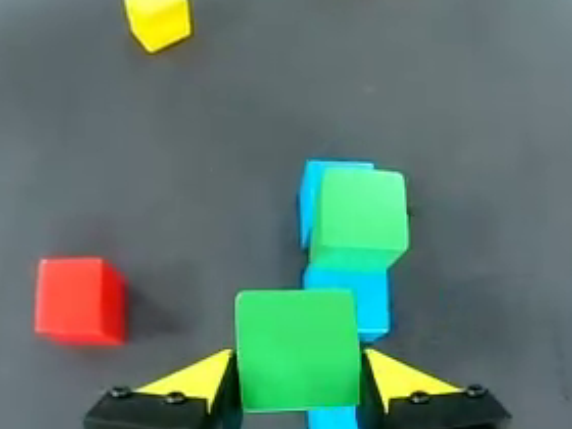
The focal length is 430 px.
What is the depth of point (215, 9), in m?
0.27
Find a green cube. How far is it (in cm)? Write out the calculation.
Pixel: (297, 336)
Edges: (237, 351), (358, 351)
Span in pixels = 358 - 237 = 121 px
Actual span: about 2.8 cm
Distance = focal length * actual span / span in pixels = 430 * 2.8 / 121 = 10.0 cm
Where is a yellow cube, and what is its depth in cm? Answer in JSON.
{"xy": [158, 9], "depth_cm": 22.3}
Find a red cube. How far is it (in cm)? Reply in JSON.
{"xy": [80, 291], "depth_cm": 14.6}
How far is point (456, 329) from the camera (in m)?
0.19
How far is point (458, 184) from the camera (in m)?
0.22
